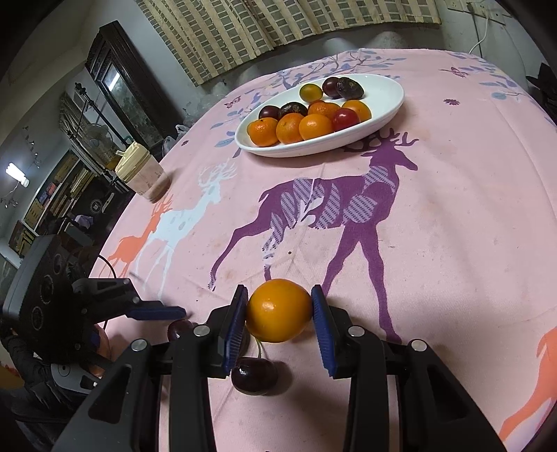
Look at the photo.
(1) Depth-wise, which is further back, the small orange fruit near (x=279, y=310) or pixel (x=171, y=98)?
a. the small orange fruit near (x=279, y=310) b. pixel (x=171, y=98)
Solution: b
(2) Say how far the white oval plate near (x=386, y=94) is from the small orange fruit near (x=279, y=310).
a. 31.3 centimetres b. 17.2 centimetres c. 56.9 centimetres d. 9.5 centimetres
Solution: a
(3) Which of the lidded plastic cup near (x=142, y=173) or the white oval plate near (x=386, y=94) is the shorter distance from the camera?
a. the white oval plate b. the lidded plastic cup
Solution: a
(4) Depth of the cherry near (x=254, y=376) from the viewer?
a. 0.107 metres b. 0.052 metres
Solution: a
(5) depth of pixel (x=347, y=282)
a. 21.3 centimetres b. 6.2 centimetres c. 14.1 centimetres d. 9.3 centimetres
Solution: c
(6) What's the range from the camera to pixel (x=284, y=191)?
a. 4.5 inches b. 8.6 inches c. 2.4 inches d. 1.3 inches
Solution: b
